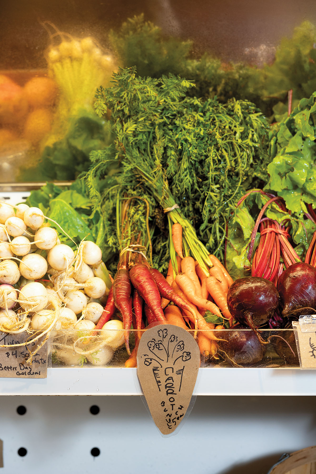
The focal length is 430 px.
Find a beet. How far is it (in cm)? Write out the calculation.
Pixel: (252, 302)
Edges: (246, 277), (263, 343)
Size in pixels = sqrt((263 - 246)^2 + (343 - 277)^2) = 68 px
Actual size: about 10.1 cm
Distance from the camera = focal length * actual size / size in pixels = 430 * 10.1 / 68 = 63.9 cm
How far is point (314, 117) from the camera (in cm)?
83.2
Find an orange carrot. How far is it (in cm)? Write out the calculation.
Pixel: (198, 315)
Edges: (172, 283), (214, 340)
Size in pixels = sqrt((214 - 172)^2 + (340 - 283)^2) = 71 px
Actual size: about 11.4 cm
Distance from the camera = focal length * actual size / size in pixels = 430 * 11.4 / 71 = 69.0 cm
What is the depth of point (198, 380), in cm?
59.4
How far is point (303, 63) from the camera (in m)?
0.991
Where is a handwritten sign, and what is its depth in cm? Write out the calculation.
Pixel: (167, 373)
Edges: (167, 324), (167, 434)
Size in pixels = 434 - 324 = 110 px
Actual size: about 15.1 cm
Distance from the camera = focal length * actual size / size in pixels = 430 * 15.1 / 110 = 59.0 cm
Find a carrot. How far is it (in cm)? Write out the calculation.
Pixel: (123, 301)
Edges: (121, 268), (129, 354)
Size in pixels = sqrt((129 - 121)^2 + (354 - 268)^2) = 86 px
Actual size: about 14.0 cm
Distance from the camera = focal length * actual size / size in pixels = 430 * 14.0 / 86 = 70.0 cm
